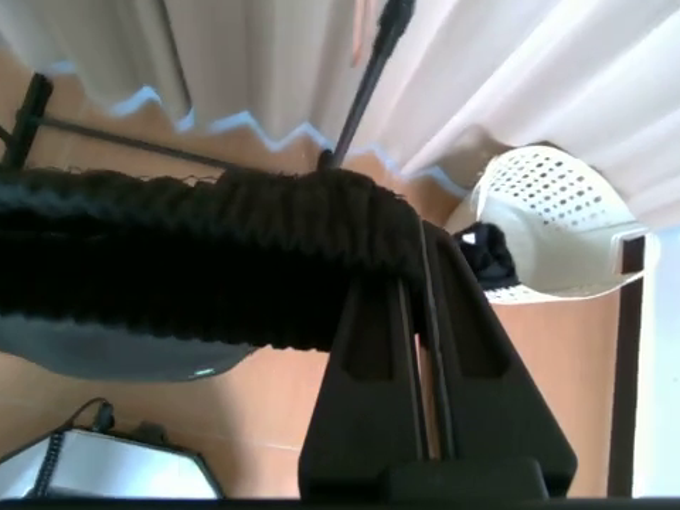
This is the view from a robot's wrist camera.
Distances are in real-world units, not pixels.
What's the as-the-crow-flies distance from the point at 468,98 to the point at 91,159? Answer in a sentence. The distance from the point at 468,98 to the point at 91,159 is 96.4 centimetres.
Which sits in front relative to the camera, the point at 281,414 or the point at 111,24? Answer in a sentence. Measured from the camera, the closer of the point at 281,414 and the point at 111,24 is the point at 111,24.
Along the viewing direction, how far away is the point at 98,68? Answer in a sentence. The point at 98,68 appears at a camera distance of 112.9 centimetres.
